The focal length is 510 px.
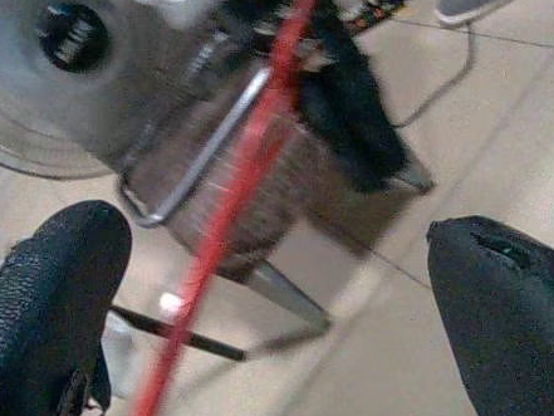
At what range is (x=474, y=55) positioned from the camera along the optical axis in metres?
1.186

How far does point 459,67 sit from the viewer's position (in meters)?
1.196

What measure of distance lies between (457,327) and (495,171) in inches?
40.07

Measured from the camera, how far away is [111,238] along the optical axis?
92 millimetres

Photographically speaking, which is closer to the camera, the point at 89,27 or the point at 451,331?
the point at 451,331

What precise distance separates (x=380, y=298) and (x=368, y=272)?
0.064m

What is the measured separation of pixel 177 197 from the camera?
0.884 m

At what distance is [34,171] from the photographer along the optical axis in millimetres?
813

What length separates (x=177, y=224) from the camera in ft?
2.876

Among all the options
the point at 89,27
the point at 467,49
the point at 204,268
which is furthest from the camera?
the point at 467,49

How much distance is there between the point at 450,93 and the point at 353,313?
21.09 inches

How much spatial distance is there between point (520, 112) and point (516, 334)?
1.096 meters

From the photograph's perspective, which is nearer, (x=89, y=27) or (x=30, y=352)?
(x=30, y=352)

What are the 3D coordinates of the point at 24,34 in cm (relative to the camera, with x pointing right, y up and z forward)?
(-36.2, 24.9, 70.4)

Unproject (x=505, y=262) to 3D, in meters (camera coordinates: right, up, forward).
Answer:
(0.034, -0.008, 0.081)

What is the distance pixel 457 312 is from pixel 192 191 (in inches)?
32.07

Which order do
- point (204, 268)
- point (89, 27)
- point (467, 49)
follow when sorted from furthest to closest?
point (467, 49), point (89, 27), point (204, 268)

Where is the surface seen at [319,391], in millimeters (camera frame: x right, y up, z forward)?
(82, -361, 1033)

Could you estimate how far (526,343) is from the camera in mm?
73

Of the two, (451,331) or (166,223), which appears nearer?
(451,331)

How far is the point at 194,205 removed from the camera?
870 mm

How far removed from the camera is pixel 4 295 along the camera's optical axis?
0.203ft
